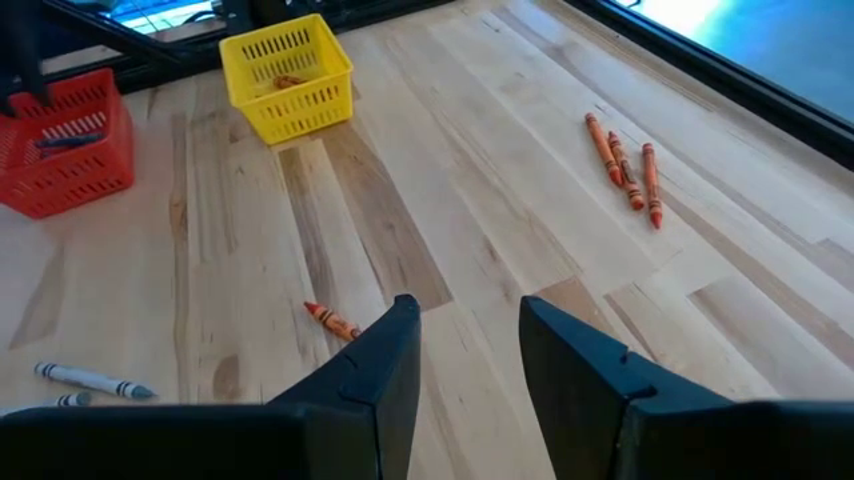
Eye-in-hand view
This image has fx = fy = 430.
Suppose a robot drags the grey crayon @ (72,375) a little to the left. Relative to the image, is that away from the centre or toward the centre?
away from the centre
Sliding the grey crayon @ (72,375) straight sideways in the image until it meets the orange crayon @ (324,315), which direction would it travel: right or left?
right
